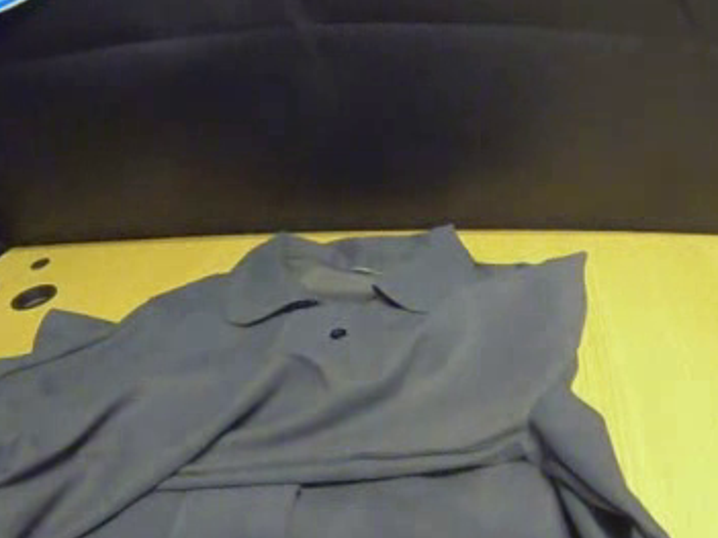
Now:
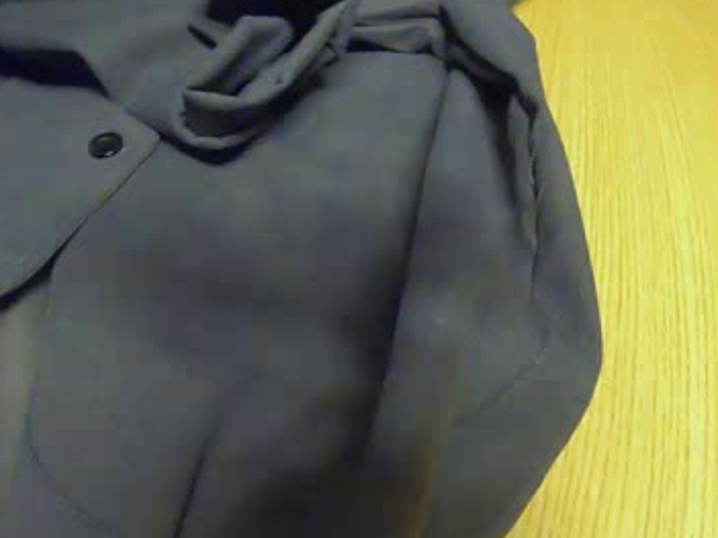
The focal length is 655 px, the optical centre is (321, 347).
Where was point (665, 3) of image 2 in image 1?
[680, 282]
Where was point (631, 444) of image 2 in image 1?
out of view
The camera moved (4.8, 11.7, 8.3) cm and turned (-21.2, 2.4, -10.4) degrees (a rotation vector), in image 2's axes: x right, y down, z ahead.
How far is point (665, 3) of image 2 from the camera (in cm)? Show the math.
Match in image 1: (680, 282)
Lens distortion: too large to triangulate
Estimated depth ≈ 41.0 cm
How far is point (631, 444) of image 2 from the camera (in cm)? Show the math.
Match in image 1: out of view, so can't triangulate
Estimated depth ≈ 17.8 cm
